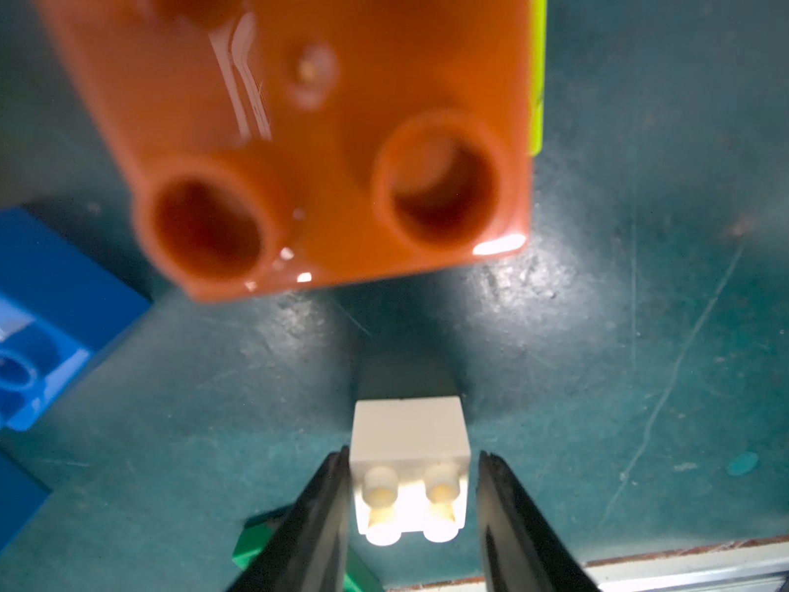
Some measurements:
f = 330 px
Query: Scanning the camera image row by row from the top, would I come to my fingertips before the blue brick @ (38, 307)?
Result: No.
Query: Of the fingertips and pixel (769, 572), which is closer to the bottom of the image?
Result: Pixel (769, 572) is nearer the bottom of the image than the fingertips.
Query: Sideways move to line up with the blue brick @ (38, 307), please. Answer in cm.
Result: Around 7.2 cm left.
